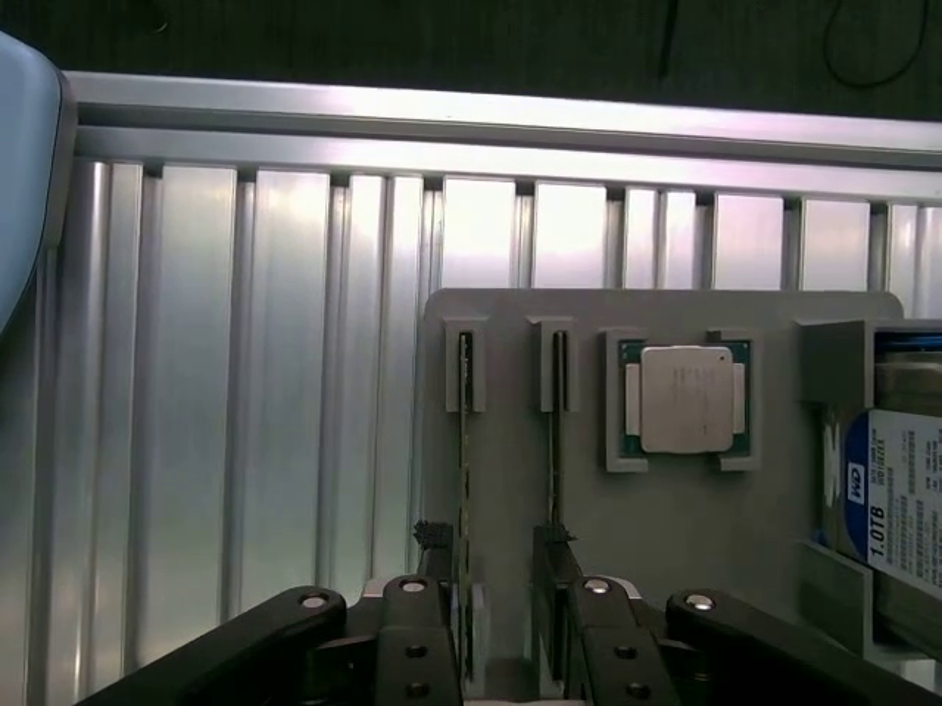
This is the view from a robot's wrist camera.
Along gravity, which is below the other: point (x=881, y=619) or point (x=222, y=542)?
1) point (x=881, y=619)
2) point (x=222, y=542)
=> 2
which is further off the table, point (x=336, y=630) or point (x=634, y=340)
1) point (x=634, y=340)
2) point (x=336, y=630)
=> 2
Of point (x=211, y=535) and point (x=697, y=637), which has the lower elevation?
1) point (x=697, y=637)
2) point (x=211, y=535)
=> 2
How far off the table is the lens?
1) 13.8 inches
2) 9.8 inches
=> 2
